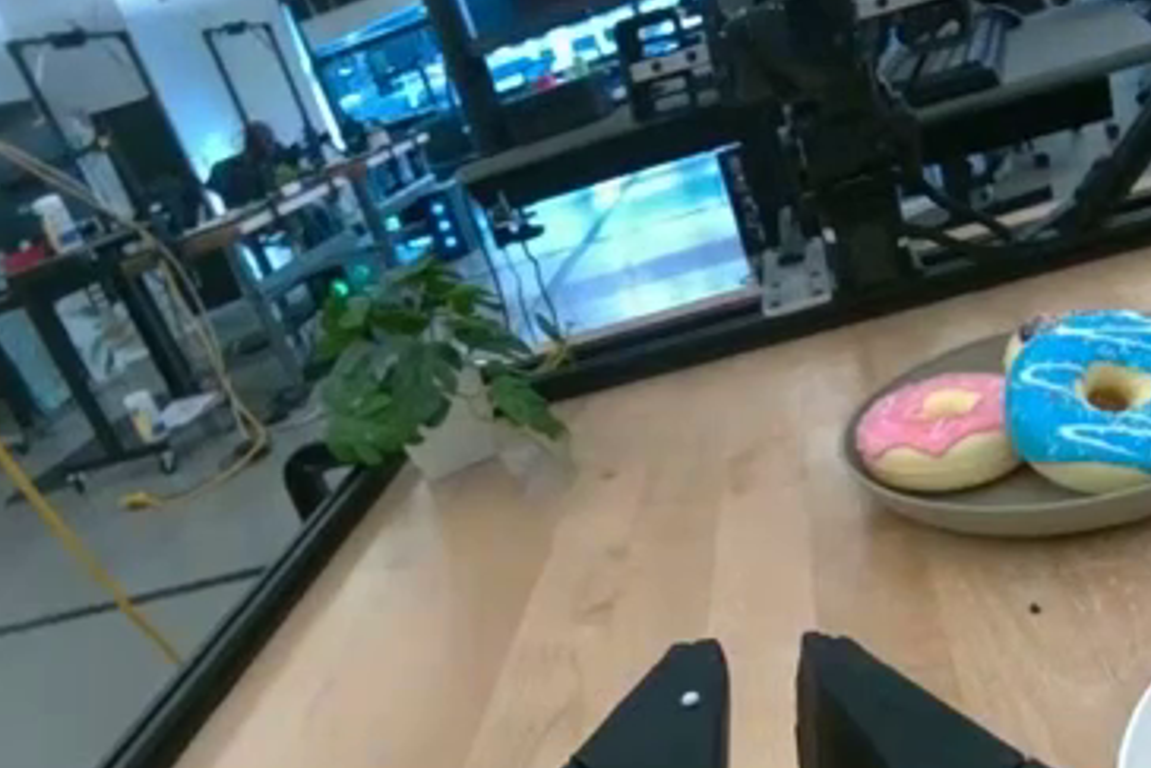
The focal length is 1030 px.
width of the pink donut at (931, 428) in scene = 6.4 cm
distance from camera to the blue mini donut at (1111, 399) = 42.4 cm
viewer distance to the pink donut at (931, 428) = 46.0 cm
